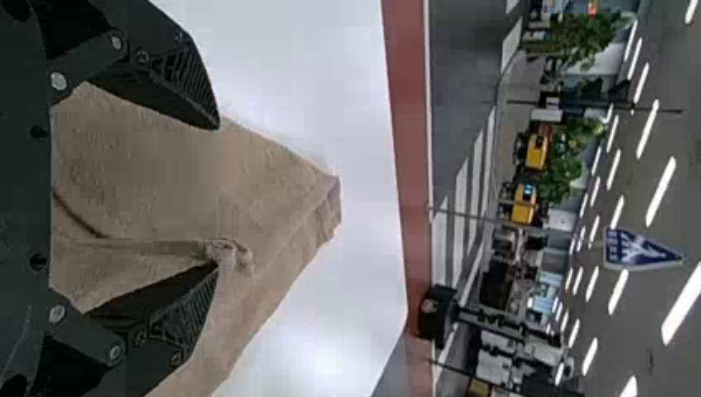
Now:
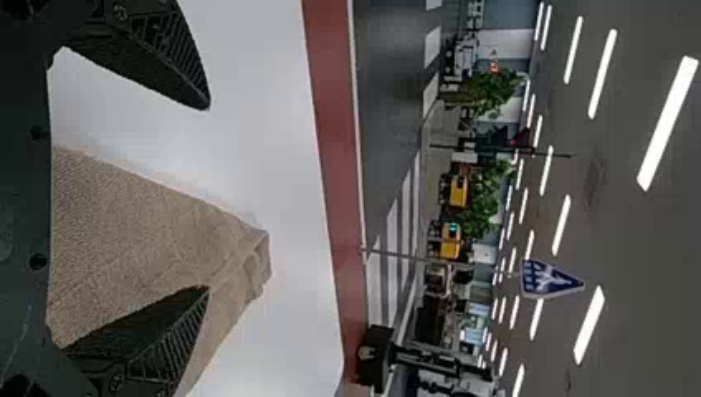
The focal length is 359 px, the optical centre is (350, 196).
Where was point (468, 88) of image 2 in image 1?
[557, 35]
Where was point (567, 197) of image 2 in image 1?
[672, 161]
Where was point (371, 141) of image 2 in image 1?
[442, 96]
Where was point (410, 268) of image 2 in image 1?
[478, 230]
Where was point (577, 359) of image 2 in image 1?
[665, 339]
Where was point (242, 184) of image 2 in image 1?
[312, 131]
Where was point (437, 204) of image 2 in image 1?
[511, 165]
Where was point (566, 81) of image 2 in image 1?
[687, 20]
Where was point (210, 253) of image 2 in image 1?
[283, 196]
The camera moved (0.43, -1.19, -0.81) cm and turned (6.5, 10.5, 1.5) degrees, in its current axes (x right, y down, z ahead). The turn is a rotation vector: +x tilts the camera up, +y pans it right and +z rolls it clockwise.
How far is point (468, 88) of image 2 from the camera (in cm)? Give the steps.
Match in image 1: (557, 35)
Lens distortion: small
With the camera's turn undone = (557, 35) rotated by (-6.5, -10.5, -1.5) degrees = (467, 88)
Disparity in x = 467 - 468 = -1 px, too small to triangulate
Estimated depth ~ 864.5 cm
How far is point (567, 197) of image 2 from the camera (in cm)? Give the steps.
Match in image 1: (672, 161)
Lens distortion: small
With the camera's turn undone = (672, 161) rotated by (-6.5, -10.5, -1.5) degrees = (567, 197)
Disparity in x = 567 - 567 = 0 px, too small to triangulate
Estimated depth ~ 635.7 cm
